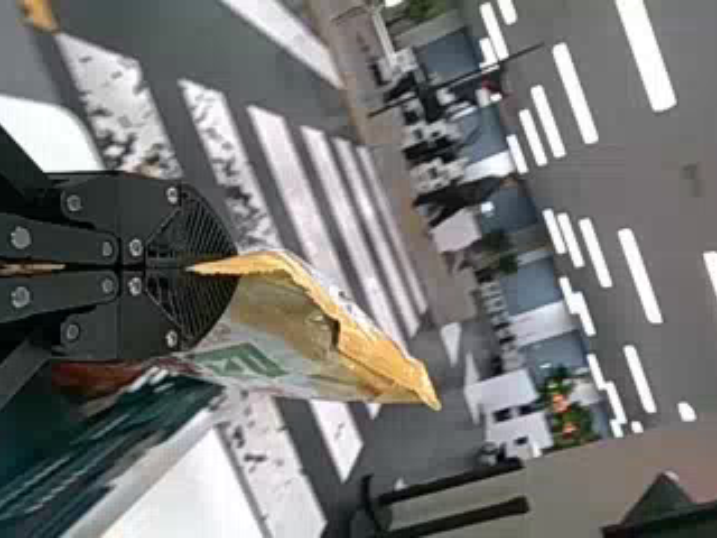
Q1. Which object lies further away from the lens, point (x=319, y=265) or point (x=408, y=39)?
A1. Point (x=408, y=39)

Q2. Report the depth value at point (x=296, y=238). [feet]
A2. 10.4 feet

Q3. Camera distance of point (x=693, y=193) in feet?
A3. 11.8 feet

